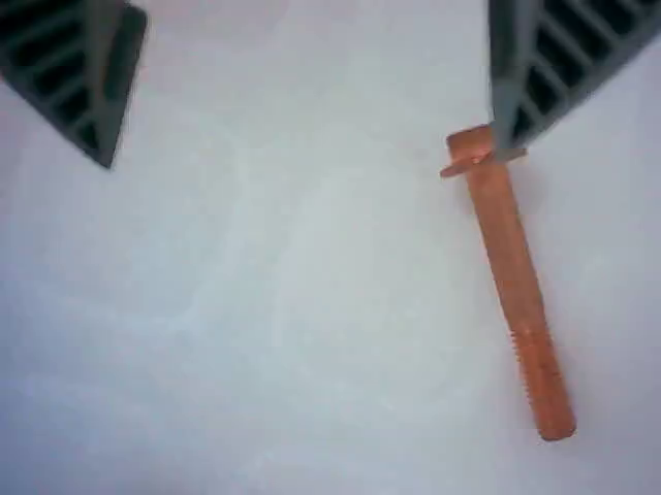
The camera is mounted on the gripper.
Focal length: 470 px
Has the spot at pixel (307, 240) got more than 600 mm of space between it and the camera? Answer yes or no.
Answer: no
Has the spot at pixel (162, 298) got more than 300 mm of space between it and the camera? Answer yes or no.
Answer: no
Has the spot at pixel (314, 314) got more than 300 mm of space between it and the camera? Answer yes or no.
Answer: no
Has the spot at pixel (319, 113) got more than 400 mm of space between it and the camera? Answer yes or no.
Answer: no
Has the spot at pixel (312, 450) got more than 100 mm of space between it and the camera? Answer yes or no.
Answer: yes
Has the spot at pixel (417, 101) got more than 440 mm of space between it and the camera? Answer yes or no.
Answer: no
